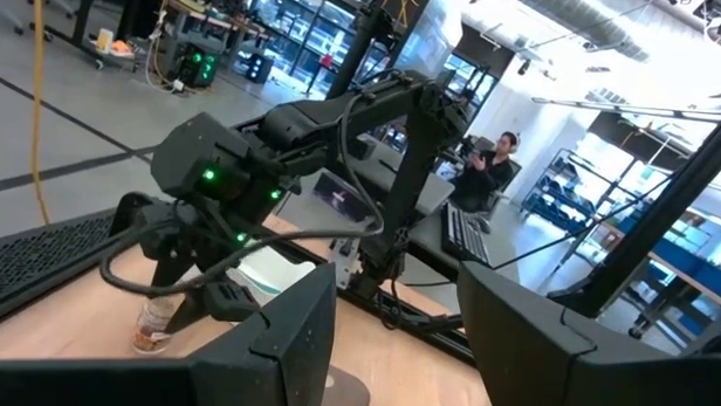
[request] How much farther from the viewer is the point at (632, 128) than the point at (538, 316)?
[reply] 4.46 meters
[request] what is distance of the point at (5, 184) to the camera
[reply] 1.77 meters
[request] Depth of the point at (653, 173) from the viewer?
[reply] 4.48 meters
[request] Does the point at (480, 90) or the point at (451, 253) sit farther from the camera?
[reply] the point at (480, 90)
[request] What depth would a depth sensor at the camera report for the point at (544, 125)?
[reply] 4.91 meters
[request] Give me the direct distance from the point at (5, 184) to the point at (632, 128).
[reply] 5.72 meters
